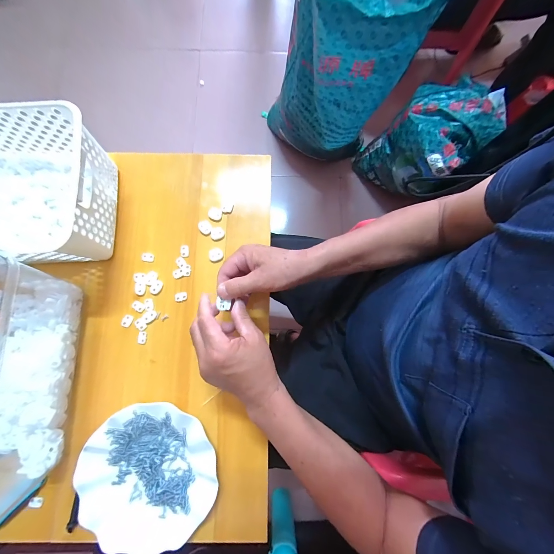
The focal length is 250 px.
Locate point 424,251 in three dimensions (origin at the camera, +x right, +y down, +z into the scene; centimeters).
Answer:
(21.4, -3.7, 35.7)

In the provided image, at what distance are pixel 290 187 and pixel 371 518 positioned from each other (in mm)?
1002

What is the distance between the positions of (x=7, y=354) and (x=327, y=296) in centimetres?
52.0

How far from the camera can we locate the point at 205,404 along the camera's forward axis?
0.369 metres

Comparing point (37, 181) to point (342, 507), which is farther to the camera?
point (37, 181)

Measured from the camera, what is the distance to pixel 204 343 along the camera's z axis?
11.06 inches

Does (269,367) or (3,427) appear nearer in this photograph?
(269,367)

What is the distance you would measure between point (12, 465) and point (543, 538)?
22.42 inches

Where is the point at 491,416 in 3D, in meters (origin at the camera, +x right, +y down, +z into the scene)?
(0.165, 0.107, 0.188)

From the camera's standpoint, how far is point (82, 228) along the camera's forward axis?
0.327m

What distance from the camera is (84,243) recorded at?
337 mm

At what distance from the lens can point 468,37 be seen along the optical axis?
2.481ft

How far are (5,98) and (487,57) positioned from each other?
7.224ft

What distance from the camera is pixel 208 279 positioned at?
402 mm

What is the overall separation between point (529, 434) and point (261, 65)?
141.4 centimetres

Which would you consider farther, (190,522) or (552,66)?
(552,66)

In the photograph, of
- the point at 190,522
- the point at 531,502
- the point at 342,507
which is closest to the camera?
the point at 531,502

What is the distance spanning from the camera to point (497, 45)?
1.117m

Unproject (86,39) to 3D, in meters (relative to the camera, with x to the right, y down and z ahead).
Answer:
(-0.839, -1.046, 1.079)

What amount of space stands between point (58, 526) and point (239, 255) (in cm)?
45.5

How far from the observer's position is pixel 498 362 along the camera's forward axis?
19.1cm

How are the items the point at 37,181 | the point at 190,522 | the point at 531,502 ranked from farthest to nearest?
the point at 37,181 → the point at 190,522 → the point at 531,502

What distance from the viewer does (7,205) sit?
14.92 inches
